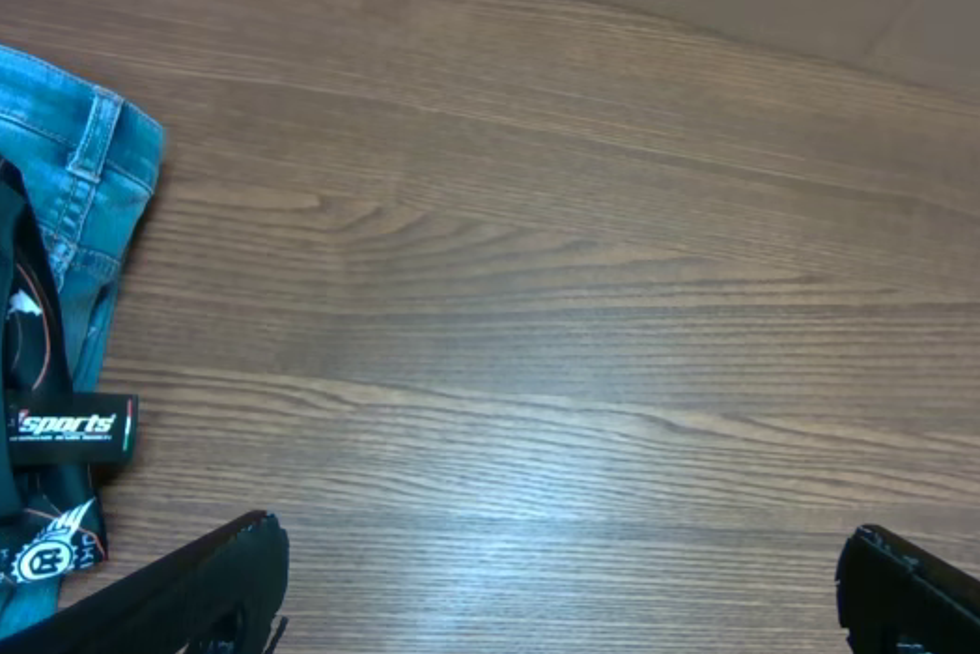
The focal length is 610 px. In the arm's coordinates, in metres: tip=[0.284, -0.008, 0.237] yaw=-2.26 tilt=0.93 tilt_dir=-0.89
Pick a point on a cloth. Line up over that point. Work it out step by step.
Cloth: pixel (73, 135)
Going straight down, the gripper lands at: (434, 599)
Gap right in the image ≈ -0.202 m
Gap up in the image ≈ 0.201 m
Image right, in the arm's axes = (cos(yaw), sin(yaw)) = (cos(-2.26), sin(-2.26)) = (-0.636, -0.772)
Image up, in the arm's axes = (-sin(yaw), cos(yaw)) = (0.772, -0.636)
Move = gap right × image right + gap up × image up = -0.202 × (-0.636, -0.772) + 0.201 × (0.772, -0.636) = (0.284, 0.028) m
Goal = tip + move = (0.284, -0.008) + (0.284, 0.028) = (0.568, 0.020) m
Distance to move = √(0.284² + 0.028²) = 0.285 m
Lined up before the move (within 0.02 m)? 0.285 ≥ 0.02, so no
